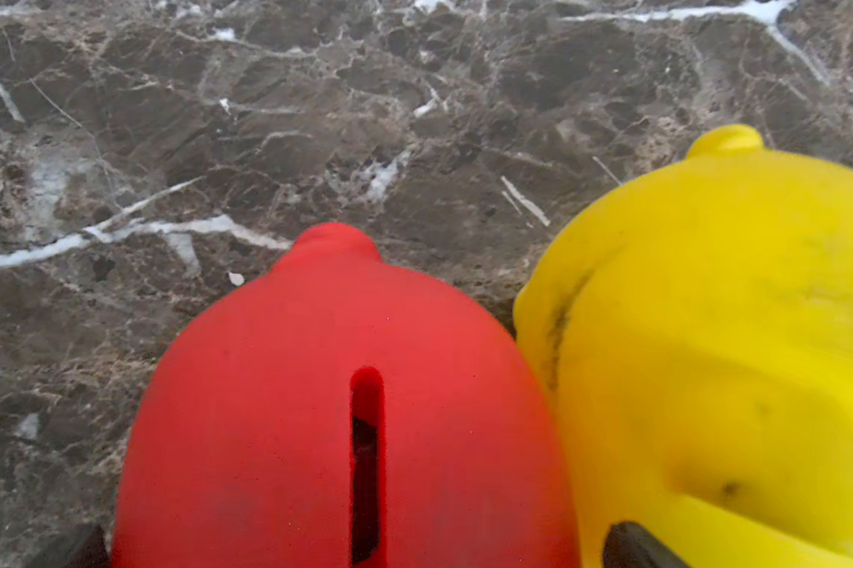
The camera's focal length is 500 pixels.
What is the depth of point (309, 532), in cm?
7.6
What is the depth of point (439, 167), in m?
0.207
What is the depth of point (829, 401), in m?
0.083
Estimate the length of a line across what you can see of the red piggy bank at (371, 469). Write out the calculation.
Actual span ≈ 7.7 cm
Endpoints: (124, 469), (563, 469)
Apparent span = 563 − 124 = 439 px
